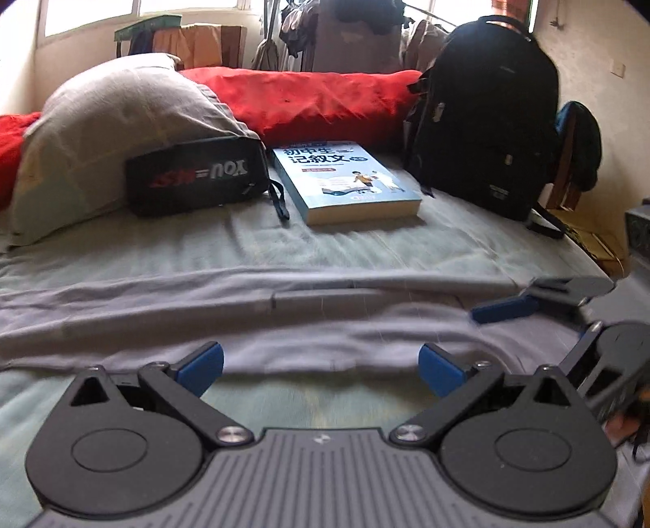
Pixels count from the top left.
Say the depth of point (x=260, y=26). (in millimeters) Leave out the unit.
1416

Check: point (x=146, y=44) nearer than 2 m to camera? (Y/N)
Y

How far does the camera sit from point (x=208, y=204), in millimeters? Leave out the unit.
393

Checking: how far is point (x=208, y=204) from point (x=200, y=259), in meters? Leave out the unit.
0.117

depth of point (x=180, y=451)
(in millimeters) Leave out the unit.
50

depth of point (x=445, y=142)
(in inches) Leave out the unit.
21.0

